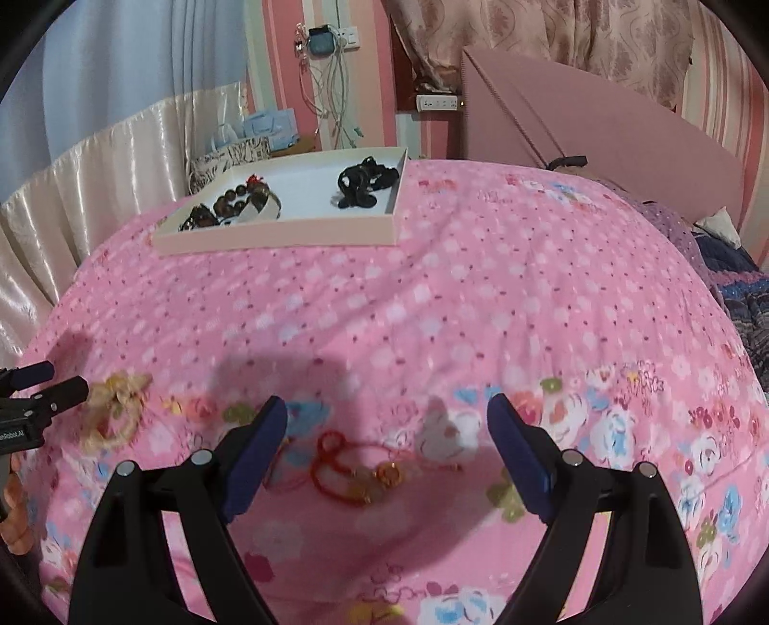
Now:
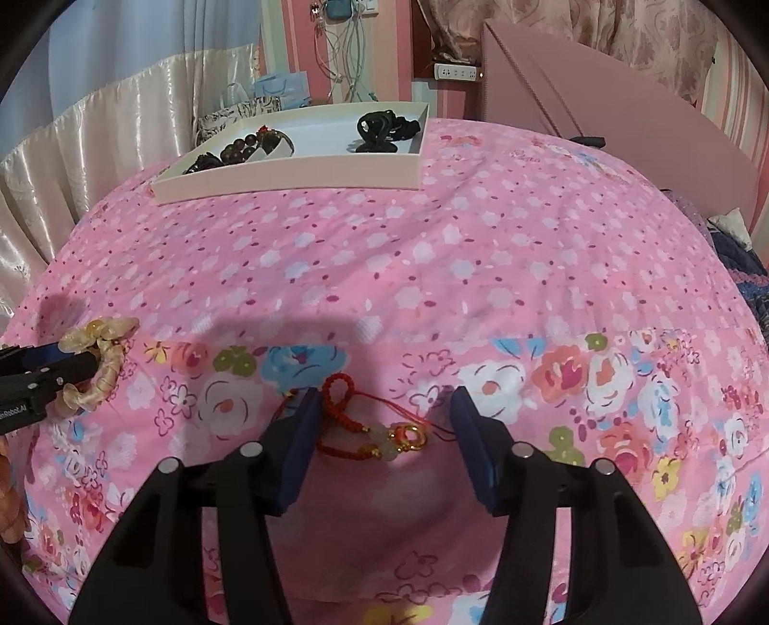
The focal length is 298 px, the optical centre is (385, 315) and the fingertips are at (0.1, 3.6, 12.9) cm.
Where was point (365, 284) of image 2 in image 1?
[345, 347]
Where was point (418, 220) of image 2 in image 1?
[393, 280]
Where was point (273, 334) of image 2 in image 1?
[271, 391]
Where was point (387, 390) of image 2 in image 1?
[364, 438]
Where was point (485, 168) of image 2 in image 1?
[457, 217]
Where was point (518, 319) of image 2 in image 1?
[478, 372]
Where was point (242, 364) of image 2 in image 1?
[247, 417]
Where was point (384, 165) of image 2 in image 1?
[362, 226]
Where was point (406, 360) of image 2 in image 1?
[379, 412]
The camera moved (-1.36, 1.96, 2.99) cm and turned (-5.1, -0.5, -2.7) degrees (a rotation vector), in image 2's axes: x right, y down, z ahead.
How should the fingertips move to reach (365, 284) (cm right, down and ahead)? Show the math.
In image 1: (345, 347)
Lens distortion: small
Without the rotation = (345, 347) rotated by (5.1, 0.5, 2.7) degrees = (347, 318)
Parallax in y = 318 - 284 = 34 px
Pixels from centre = 318 - 315 = 3 px
Depth = (focal length * move down - pixels from centre * move ahead) / parallax = (298 * 1.96 - 3 * 2.99) / 34 = (584.08 - 8.97) / 34 = 575.11 / 34 = 16.9 cm
Right of the camera = (x - centre x) * depth / focal length = (365 - 385) * 16.9 / 298 = -1.1 cm
Down from the camera = (y - centre y) * depth / focal length = (284 - 315) * 16.9 / 298 = -1.8 cm
From the fingertips = (right, down, depth) - fingertips = (-1.1, -1.8, 16.9) - (0.1, 3.6, 12.9) = (-1.2, -5.4, 4.0) cm
Would closing now pinch that exact spot? no
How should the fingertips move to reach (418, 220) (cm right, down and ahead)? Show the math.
In image 1: (393, 280)
Lens distortion: too large to triangulate
Depth by eye ~ 20.6 cm
Right of the camera ~ 2.4 cm
Down from the camera ~ -6.8 cm
From the fingertips = (right, down, depth) - fingertips = (2.4, -6.8, 20.6) - (0.1, 3.6, 12.9) = (2.3, -10.4, 7.7) cm
Would closing now pinch that exact spot? no
